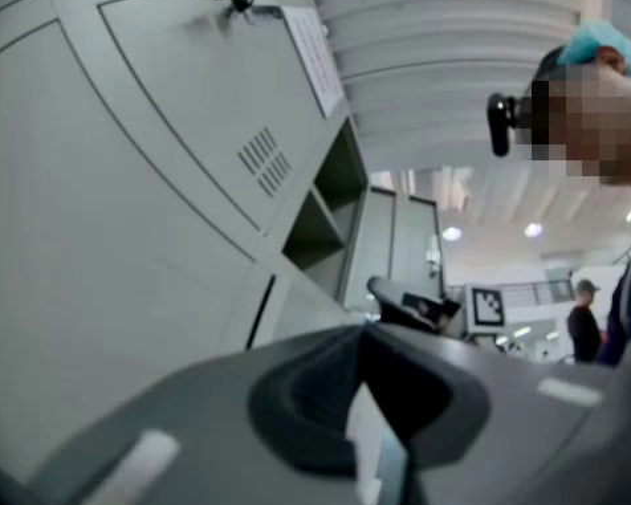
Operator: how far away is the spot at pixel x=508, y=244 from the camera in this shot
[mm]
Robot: The spot at pixel x=508, y=244 sits about 4092 mm away.
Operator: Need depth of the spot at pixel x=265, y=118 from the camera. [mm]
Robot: The spot at pixel x=265, y=118 sits about 213 mm away.
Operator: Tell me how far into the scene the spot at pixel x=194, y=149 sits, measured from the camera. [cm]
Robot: Depth: 14.8 cm.
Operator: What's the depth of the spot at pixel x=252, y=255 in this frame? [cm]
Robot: The depth is 21.5 cm.
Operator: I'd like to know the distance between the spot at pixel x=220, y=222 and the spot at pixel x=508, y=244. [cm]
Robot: It comes to 679.0 cm.
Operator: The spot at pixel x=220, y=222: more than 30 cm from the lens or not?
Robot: No
